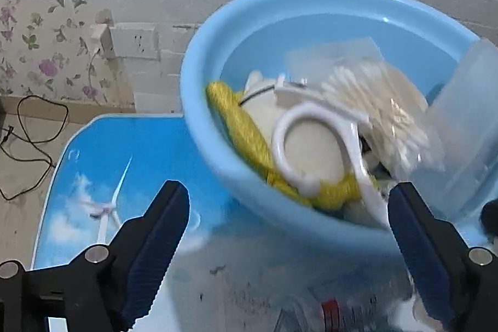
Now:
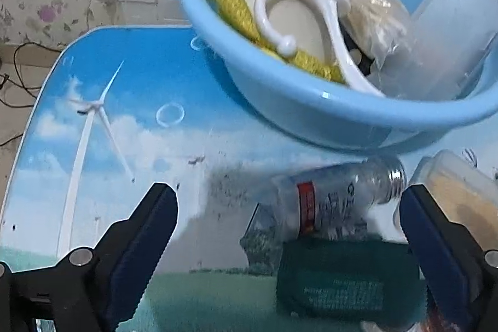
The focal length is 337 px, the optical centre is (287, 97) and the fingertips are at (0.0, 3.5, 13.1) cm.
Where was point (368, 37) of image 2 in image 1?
[390, 155]
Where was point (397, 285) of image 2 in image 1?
out of view
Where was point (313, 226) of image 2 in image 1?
out of view
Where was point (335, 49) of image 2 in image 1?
[357, 178]
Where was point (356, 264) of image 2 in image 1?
out of view
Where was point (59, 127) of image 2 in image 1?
[72, 231]
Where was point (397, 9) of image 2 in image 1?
[418, 112]
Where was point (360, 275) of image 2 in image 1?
out of view
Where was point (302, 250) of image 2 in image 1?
out of view
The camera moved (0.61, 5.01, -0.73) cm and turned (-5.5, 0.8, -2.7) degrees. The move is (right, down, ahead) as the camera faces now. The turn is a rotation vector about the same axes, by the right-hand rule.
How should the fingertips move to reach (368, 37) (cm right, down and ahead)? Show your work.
In image 1: (390, 155)
Lens distortion: small
Corrected for the turn = (390, 155) rotated by (5.5, -0.8, 2.7) degrees = (382, 127)
Parallax in y = 127 − 37 = 90 px
Pixels from centre = 127 − 97 = 30 px
Depth = (focal length × move down − pixels from centre × move ahead) ÷ parallax = (337 × 5.01 − 30 × (-0.73)) ÷ 90 = (1688.37 − (-21.9)) ÷ 90 = 1710.27 ÷ 90 = 19.0 cm
Right of the camera ≈ 4.7 cm
Down from the camera ≈ -3.5 cm
Offset = (right, down, depth) − fingertips = (4.7, -3.5, 19.0) − (0.0, 3.5, 13.1) = (4.7, -7.0, 5.9) cm
Between the fingers? no
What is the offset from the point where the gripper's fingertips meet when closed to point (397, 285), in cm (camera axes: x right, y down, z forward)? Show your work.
In image 1: out of view, so can't triangulate
Depth ≈ 15.9 cm
Right of the camera ≈ 6.2 cm
Down from the camera ≈ 10.4 cm
Offset = (right, down, depth) − fingertips = (6.2, 10.4, 15.9) − (0.0, 3.5, 13.1) = (6.2, 6.9, 2.8) cm
Between the fingers? no
